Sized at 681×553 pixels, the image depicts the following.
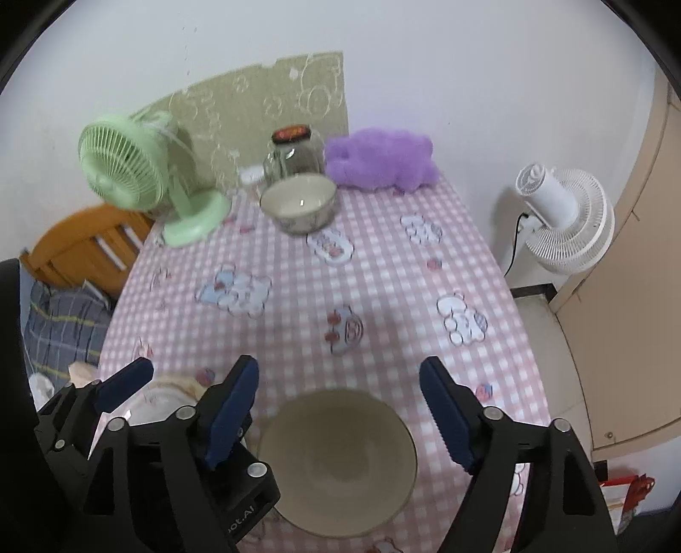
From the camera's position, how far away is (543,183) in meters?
0.383

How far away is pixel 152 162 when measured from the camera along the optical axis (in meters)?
0.282

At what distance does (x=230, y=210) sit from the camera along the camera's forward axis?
0.509 metres

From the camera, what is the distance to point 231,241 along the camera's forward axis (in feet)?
1.472

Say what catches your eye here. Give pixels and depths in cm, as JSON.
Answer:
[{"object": "desk", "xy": [341, 298], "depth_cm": 35.8}, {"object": "grey bowl", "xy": [336, 464], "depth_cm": 18.8}]

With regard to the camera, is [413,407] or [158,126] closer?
[413,407]

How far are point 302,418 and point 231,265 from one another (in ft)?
0.989

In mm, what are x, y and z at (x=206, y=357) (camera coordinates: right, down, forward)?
(-183, 91, 322)

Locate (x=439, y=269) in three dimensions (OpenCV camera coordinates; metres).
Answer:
(0.152, -0.034, 0.372)

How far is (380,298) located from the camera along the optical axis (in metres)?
0.352

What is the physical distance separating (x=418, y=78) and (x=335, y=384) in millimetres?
565

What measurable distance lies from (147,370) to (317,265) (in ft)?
0.949

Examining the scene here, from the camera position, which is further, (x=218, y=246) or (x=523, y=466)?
(x=218, y=246)

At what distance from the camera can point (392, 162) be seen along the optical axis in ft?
1.462

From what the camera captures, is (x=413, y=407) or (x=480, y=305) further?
(x=480, y=305)

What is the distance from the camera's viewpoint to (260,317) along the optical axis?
1.153ft

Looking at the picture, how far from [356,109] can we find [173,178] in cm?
39.0

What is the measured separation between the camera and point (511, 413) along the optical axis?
240 mm
